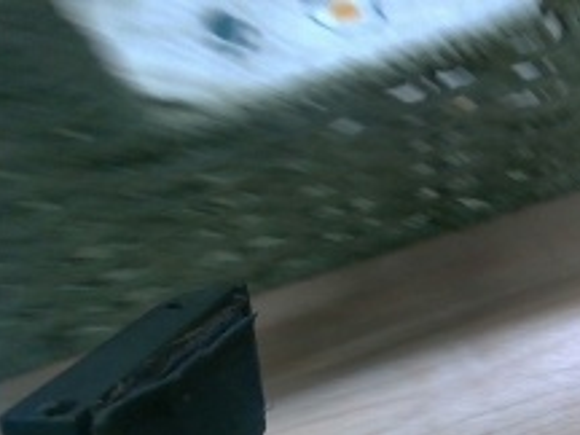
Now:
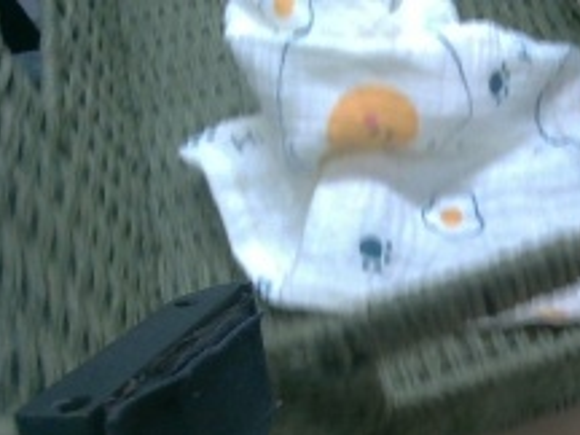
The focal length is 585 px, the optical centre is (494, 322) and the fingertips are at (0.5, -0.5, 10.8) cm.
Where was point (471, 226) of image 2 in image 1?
[371, 22]
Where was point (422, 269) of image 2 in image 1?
[302, 64]
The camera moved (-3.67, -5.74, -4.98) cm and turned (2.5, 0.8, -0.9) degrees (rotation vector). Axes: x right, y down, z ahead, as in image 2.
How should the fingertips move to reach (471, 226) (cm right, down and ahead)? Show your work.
Match in image 1: (371, 22)
Lens distortion: small
Corrected for the turn = (371, 22) rotated by (-2.5, -0.8, 0.9) degrees = (370, 51)
Parallax in y = 51 - 226 = -175 px
Pixels from centre = 51 - 322 = -271 px
Depth = (focal length × move down - pixels from centre × move ahead) / parallax = (585 × (-5.74) - (-271) × (-4.98)) / (-175) = (-3357.9 - 1349.58) / (-175) = -4707.48 / (-175) = 26.9 cm
Right of the camera = (x - centre x) × depth / focal length = (471 - 494) × 26.9 / 585 = -1.1 cm
Down from the camera = (y - centre y) × depth / focal length = (226 - 322) × 26.9 / 585 = -4.4 cm
From the fingertips = (right, down, depth) - fingertips = (-1.1, -4.4, 26.9) - (0.5, -0.5, 10.8) = (-1.6, -3.9, 16.1) cm
If I closed now, would that point be between the fingertips? no
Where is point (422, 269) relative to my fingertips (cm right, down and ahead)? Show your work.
Match in image 1: (302, 64)
Lens distortion: small
Corrected for the turn = (302, 64) rotated by (-2.5, -0.8, 0.9) degrees = (300, 90)
Parallax in y = 90 - 269 = -179 px
Pixels from centre = 90 - 322 = -232 px
Depth = (focal length × move down - pixels from centre × move ahead) / parallax = (585 × (-5.74) - (-232) × (-4.98)) / (-179) = (-3357.9 - 1155.36) / (-179) = -4513.26 / (-179) = 25.2 cm
Right of the camera = (x - centre x) × depth / focal length = (422 - 494) × 25.2 / 585 = -3.1 cm
Down from the camera = (y - centre y) × depth / focal length = (269 - 322) × 25.2 / 585 = -2.3 cm
From the fingertips = (right, down, depth) - fingertips = (-3.1, -2.3, 25.2) - (0.5, -0.5, 10.8) = (-3.6, -1.8, 14.4) cm
If I closed now, would that point be between the fingertips? no
